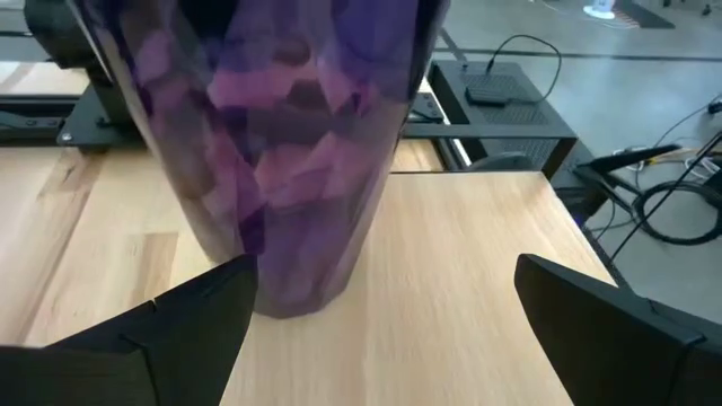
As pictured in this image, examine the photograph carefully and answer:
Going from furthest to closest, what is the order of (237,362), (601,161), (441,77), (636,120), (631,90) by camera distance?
(631,90) → (636,120) → (441,77) → (601,161) → (237,362)

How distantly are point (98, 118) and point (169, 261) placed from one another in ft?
0.677

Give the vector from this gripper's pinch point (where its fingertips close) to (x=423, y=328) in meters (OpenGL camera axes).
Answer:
(0.017, -0.034, -0.048)

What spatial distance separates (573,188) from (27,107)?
2.863 feet

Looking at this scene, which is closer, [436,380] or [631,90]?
[436,380]

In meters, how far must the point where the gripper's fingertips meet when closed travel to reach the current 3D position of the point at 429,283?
0.069

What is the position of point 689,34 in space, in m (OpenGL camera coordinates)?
(2.929, 1.516, -3.208)

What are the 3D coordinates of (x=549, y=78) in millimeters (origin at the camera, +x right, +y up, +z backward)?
(1272, 847, -2414)

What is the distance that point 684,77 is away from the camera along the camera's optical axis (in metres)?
2.621

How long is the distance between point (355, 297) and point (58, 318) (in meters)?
0.268

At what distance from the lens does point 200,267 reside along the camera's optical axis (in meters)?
0.327

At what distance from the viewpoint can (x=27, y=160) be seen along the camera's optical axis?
1.269ft

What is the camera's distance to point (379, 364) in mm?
144

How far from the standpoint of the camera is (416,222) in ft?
0.643

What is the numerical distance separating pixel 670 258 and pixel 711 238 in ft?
0.747

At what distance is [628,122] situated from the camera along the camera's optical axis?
2108 mm

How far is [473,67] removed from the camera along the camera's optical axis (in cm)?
101.3

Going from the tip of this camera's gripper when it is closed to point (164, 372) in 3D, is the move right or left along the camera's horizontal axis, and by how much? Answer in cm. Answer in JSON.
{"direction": "left", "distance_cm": 4.4}

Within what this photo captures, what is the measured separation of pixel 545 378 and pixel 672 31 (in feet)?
14.502

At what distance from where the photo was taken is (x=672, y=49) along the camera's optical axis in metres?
2.953

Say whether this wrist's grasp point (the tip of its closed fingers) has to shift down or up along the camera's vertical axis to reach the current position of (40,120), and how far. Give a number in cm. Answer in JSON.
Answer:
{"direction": "up", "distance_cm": 11.5}

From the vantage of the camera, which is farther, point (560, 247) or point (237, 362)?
point (560, 247)

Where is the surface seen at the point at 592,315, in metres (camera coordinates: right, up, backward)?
(0.050, -0.024, -0.078)

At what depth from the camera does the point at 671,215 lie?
60.64 inches

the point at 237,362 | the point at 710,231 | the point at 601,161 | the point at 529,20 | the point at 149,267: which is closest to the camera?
the point at 237,362

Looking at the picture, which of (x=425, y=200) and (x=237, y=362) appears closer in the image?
(x=237, y=362)

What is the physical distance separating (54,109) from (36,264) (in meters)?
0.227
